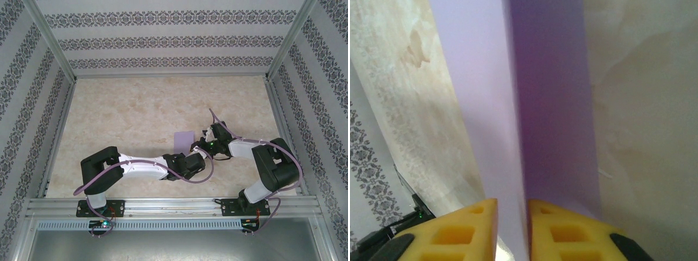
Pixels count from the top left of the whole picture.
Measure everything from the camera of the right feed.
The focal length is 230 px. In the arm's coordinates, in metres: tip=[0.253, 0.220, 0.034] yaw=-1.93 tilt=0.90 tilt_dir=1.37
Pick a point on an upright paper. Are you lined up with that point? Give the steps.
Upright paper: pixel (546, 98)
Where the gripper would land if lowered vertically: (554, 181)
Offset right in the picture: about -0.009 m
Offset up in the picture: about 0.040 m
Picture right, in the arm's axes = (cos(yaw), sin(yaw)) = (cos(-1.93), sin(-1.93)) = (-0.352, -0.936)
Picture up, in the arm's axes = (-sin(yaw), cos(yaw)) = (0.936, -0.352)
Move = offset right * picture right + offset up * picture up = -0.009 * (-0.352, -0.936) + 0.040 * (0.936, -0.352) = (0.041, -0.006) m
Target = tip + move = (0.253, 0.220) + (0.041, -0.006) = (0.294, 0.214) m
Distance to move = sqrt(0.041^2 + (-0.006)^2) = 0.041 m
Lined up (within 0.02 m)? 0.041 >= 0.02, so no
